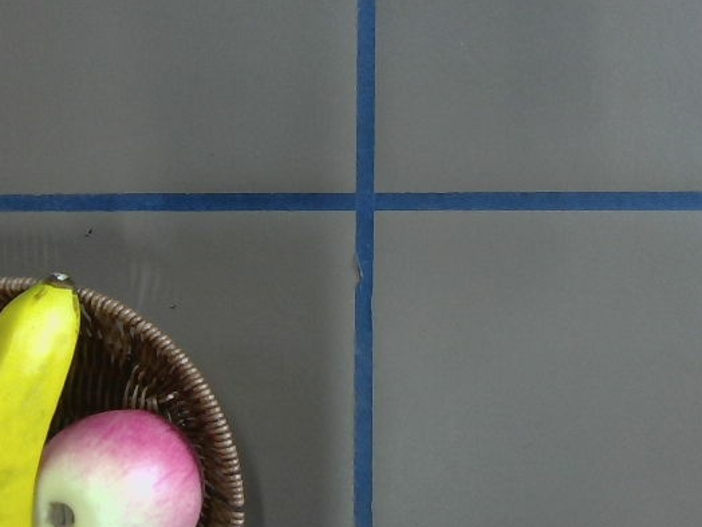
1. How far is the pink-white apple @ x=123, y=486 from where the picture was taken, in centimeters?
Roughly 28 cm.
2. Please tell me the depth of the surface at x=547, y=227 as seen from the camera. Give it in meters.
Roughly 0.34 m.
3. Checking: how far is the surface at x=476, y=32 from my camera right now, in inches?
Roughly 13 in.
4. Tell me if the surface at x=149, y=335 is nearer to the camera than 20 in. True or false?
True.
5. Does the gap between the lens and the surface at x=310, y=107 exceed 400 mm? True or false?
False.
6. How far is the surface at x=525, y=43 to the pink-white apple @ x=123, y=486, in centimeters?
Roughly 30 cm.
